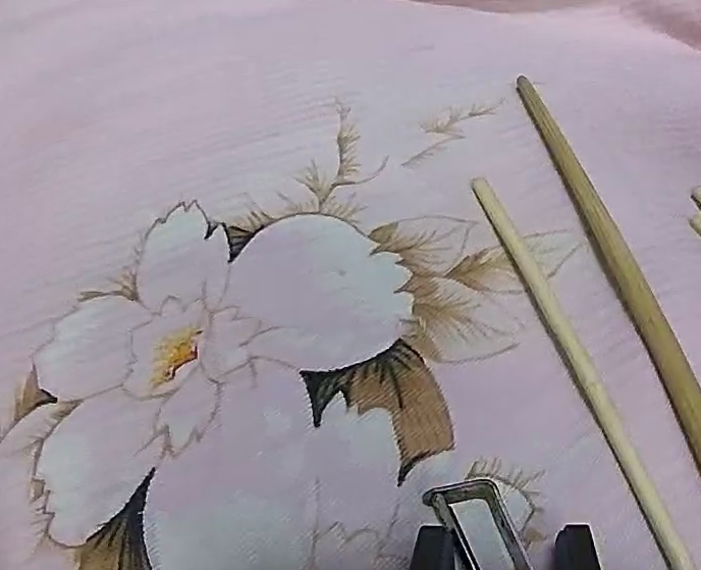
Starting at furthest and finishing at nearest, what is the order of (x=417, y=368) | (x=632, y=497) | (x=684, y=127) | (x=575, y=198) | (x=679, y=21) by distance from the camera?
(x=679, y=21) → (x=684, y=127) → (x=575, y=198) → (x=417, y=368) → (x=632, y=497)

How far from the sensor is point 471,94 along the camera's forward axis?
21.1 cm

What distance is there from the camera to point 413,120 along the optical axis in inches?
7.94

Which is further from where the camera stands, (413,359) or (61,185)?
(61,185)

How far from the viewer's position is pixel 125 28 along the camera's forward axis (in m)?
0.256

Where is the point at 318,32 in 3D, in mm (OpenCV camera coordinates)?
(-17, -102, 240)

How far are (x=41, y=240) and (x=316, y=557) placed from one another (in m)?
0.132

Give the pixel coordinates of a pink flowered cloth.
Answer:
[187, 87]

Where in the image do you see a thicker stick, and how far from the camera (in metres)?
(670, 363), 0.135 metres

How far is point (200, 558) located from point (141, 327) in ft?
0.207

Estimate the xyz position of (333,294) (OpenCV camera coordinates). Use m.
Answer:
(-0.004, 0.002, 0.157)

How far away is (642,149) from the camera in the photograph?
19.0 centimetres

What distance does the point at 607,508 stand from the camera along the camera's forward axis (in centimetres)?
11.8

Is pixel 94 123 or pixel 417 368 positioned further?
pixel 94 123

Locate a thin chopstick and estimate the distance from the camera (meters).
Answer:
(580, 369), 0.140 meters

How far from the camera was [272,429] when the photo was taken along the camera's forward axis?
13.4 cm

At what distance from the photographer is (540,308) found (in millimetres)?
152

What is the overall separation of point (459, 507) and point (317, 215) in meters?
0.090

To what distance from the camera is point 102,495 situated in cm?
12.7

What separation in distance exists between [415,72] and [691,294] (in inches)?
4.93
